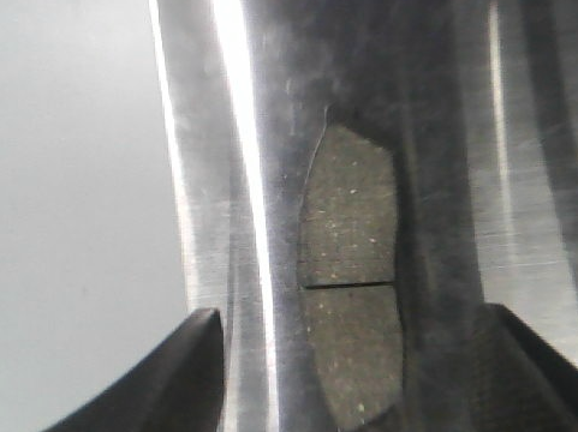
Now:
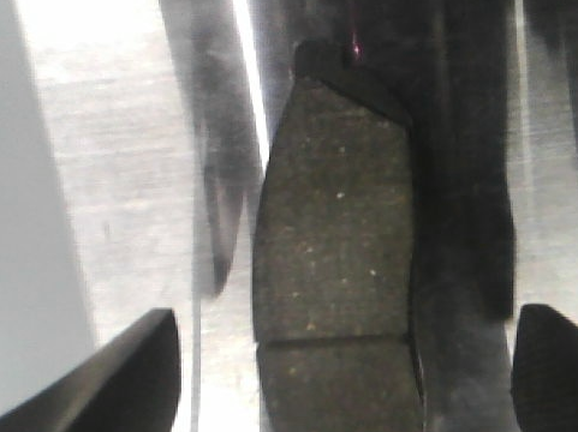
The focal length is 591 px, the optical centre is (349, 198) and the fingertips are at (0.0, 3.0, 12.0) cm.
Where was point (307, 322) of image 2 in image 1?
[331, 273]
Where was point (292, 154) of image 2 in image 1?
[324, 166]
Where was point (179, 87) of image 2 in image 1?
[255, 131]
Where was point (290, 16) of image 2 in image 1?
[324, 91]
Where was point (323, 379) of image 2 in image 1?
[340, 312]
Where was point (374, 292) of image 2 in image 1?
[373, 253]
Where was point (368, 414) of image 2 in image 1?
[369, 337]
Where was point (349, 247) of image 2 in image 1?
[357, 224]
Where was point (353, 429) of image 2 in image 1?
[360, 347]
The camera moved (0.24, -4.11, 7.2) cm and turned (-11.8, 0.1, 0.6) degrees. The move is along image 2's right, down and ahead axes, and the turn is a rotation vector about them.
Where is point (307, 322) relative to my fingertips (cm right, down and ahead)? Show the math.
In image 1: (331, 273)
Lens distortion: small
Without the rotation = (331, 273) rotated by (11.8, -0.1, -0.6) degrees = (330, 151)
Disparity in y = 151 - 322 = -171 px
Pixels from centre = 151 - 198 = -47 px
Depth = (focal length * move down - pixels from centre * move ahead) / disparity = (591 * (-4.11) - (-47) * 7.2) / (-171) = (-2429.01 - (-338.4)) / (-171) = -2090.61 / (-171) = 12.2 cm
Right of the camera = (x - centre x) * depth / focal length = (307 - 349) * 12.2 / 591 = -0.9 cm
Down from the camera = (y - centre y) * depth / focal length = (322 - 198) * 12.2 / 591 = 2.6 cm
Offset = (right, down, depth) - fingertips = (-0.9, 2.6, 12.2) - (0.0, 3.0, 12.0) = (-0.9, -0.4, 0.2) cm
If I closed now, would that point be between the fingertips? yes
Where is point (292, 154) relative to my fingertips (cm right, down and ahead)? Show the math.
In image 1: (324, 166)
Lens distortion: small
Without the rotation = (324, 166) rotated by (11.8, -0.1, -0.6) degrees = (321, 41)
Disparity in y = 41 - 154 = -113 px
Pixels from centre = 41 - 198 = -157 px
Depth = (focal length * move down - pixels from centre * move ahead) / disparity = (591 * (-4.11) - (-157) * 7.2) / (-113) = (-2429.01 - (-1130.4)) / (-113) = -1298.61 / (-113) = 11.5 cm
Right of the camera = (x - centre x) * depth / focal length = (292 - 349) * 11.5 / 591 = -1.1 cm
Down from the camera = (y - centre y) * depth / focal length = (154 - 198) * 11.5 / 591 = -0.9 cm
Offset = (right, down, depth) - fingertips = (-1.1, -0.9, 11.5) - (0.0, 3.0, 12.0) = (-1.1, -3.9, -0.5) cm
If I closed now, would that point be between the fingertips? no
